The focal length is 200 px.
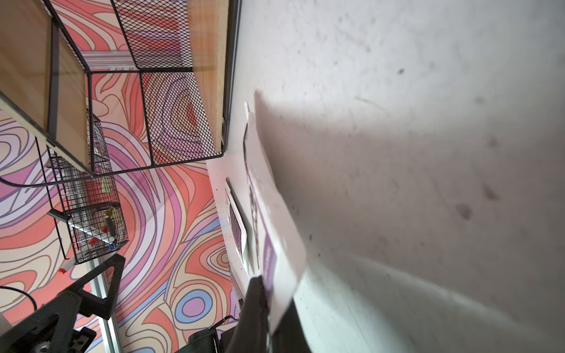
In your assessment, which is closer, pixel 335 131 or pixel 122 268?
pixel 335 131

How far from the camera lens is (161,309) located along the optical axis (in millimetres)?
642

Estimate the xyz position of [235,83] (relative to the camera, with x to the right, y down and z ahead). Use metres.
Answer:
(-0.037, -0.082, 0.187)

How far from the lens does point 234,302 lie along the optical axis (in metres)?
0.724

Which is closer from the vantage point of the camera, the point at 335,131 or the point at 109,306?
the point at 335,131

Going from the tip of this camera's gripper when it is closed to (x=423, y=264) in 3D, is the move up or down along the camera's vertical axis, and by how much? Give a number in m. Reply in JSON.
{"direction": "up", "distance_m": 0.027}

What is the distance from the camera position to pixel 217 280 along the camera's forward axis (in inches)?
27.97

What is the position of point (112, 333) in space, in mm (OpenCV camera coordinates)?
(-467, 425, 569)

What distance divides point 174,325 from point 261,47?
818 mm

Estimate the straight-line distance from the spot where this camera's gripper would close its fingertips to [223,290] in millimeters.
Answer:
727

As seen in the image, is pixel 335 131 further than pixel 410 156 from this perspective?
Yes

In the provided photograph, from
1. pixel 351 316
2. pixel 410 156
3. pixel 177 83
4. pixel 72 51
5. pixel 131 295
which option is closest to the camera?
pixel 410 156

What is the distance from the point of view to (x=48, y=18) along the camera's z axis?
0.705ft

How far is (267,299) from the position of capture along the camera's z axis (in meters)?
0.075

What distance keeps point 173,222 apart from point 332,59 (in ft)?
2.412

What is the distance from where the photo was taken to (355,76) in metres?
0.063

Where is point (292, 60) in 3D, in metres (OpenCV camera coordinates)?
(0.008, -0.048, 0.089)

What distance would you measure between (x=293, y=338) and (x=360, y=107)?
0.070 meters

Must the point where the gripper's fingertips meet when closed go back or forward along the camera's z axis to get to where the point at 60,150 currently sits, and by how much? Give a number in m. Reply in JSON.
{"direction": "forward", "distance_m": 0.094}

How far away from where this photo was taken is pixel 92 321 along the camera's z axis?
0.572m

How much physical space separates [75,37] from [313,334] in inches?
34.25

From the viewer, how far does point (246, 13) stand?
0.420 feet

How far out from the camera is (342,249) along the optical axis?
0.299 ft

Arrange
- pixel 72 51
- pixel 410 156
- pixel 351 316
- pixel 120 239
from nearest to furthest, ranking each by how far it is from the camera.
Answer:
pixel 410 156
pixel 351 316
pixel 72 51
pixel 120 239

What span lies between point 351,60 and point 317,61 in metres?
0.016

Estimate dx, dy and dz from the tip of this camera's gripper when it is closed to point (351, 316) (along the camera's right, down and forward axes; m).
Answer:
(0.037, 0.013, 0.001)

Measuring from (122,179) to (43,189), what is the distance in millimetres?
190
